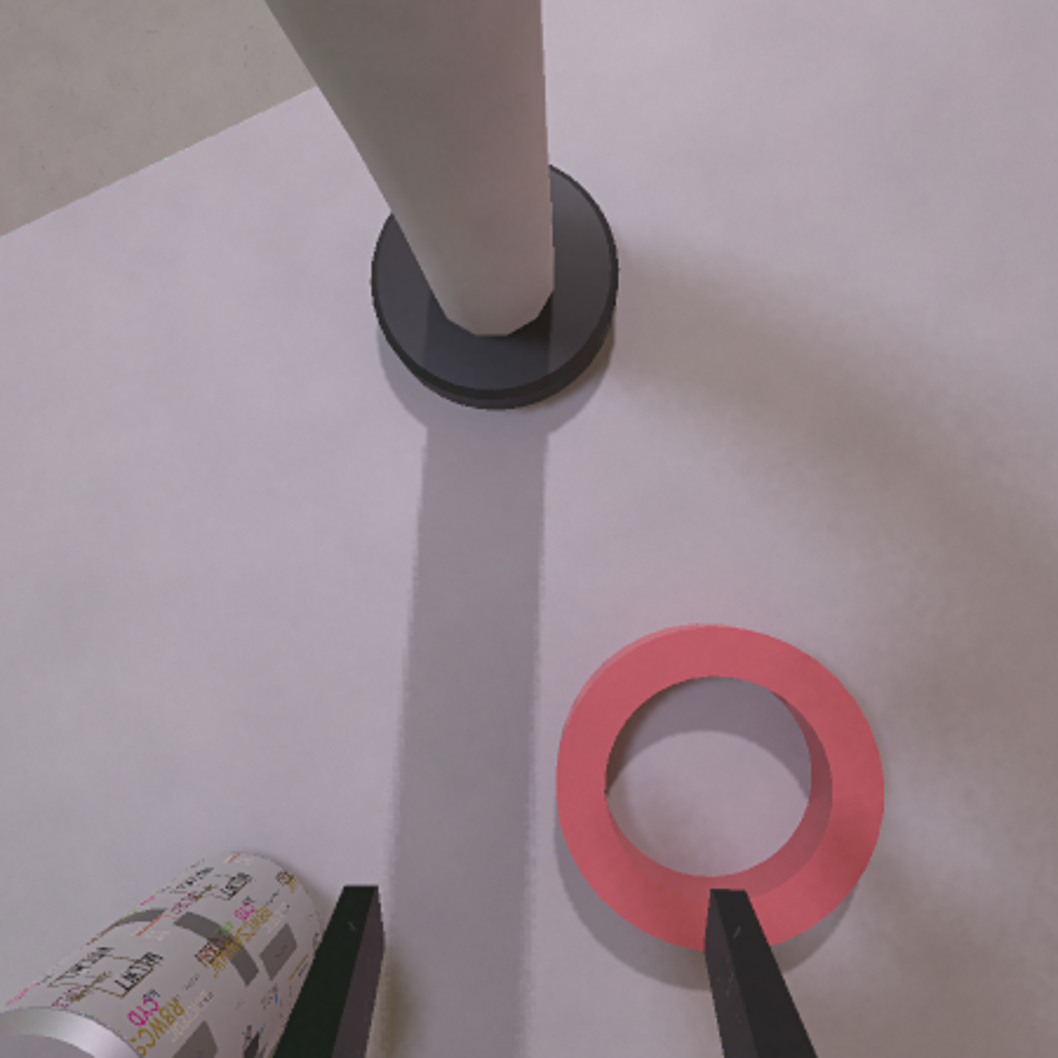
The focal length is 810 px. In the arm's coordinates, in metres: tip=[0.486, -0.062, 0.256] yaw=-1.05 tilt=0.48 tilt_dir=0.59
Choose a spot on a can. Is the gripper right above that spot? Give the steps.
Can: pixel (142, 1012)
Going straight down, the gripper lands at: (558, 733)
Gap right in the picture ≈ -0.103 m
Gap up in the picture ≈ -0.051 m
Picture right, in the arm's axes = (cos(yaw), sin(yaw)) = (cos(-1.05), sin(-1.05)) = (0.498, -0.867)
Picture up, in the arm's axes = (-sin(yaw), cos(yaw)) = (0.867, 0.498)
Move = gap right * picture right + gap up * picture up = -0.103 * (0.498, -0.867) + (-0.051) * (0.867, 0.498) = (-0.096, 0.064) m
Goal = tip + move = (0.486, -0.062) + (-0.096, 0.064) = (0.390, 0.002) m
Distance to move = sqrt((-0.096)^2 + 0.064^2) = 0.115 m
Lined up (within 0.02 m)? 0.115 >= 0.02, so no
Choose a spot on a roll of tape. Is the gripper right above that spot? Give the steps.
Roll of tape: pixel (814, 842)
Going straight down, the gripper lands at: (558, 733)
Gap right in the picture ≈ 0.087 m
Gap up in the picture ≈ -0.034 m
Picture right, in the arm's axes = (cos(yaw), sin(yaw)) = (cos(-1.05), sin(-1.05)) = (0.498, -0.867)
Picture up, in the arm's axes = (-sin(yaw), cos(yaw)) = (0.867, 0.498)
Move = gap right * picture right + gap up * picture up = 0.087 * (0.498, -0.867) + (-0.034) * (0.867, 0.498) = (0.014, -0.092) m
Goal = tip + move = (0.486, -0.062) + (0.014, -0.092) = (0.500, -0.154) m
Distance to move = sqrt(0.014^2 + (-0.092)^2) = 0.093 m
Lined up (within 0.02 m)? 0.093 >= 0.02, so no
